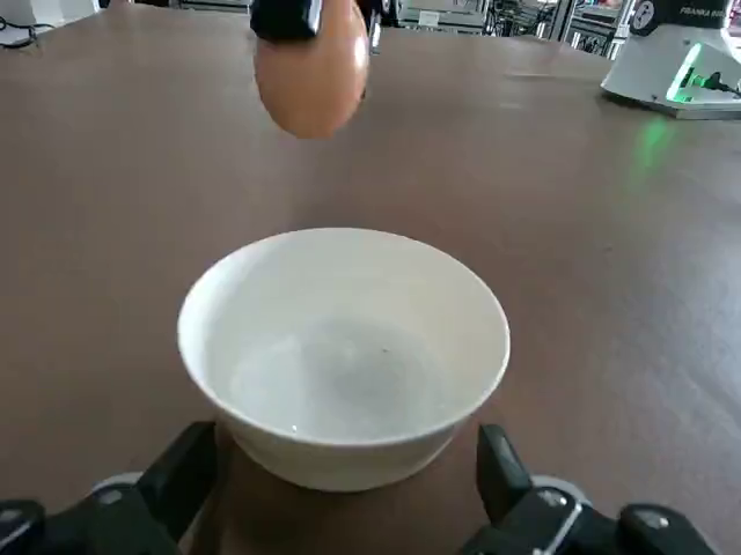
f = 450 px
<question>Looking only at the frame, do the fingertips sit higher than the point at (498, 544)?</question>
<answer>Yes</answer>
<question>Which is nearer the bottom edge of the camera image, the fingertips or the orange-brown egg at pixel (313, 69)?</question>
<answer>The fingertips</answer>
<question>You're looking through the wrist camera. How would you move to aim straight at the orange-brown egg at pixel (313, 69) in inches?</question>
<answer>Left 0.7 in, up 5.3 in</answer>
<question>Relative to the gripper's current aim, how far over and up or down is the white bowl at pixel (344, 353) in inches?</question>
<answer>Left 0.2 in, up 0.6 in</answer>
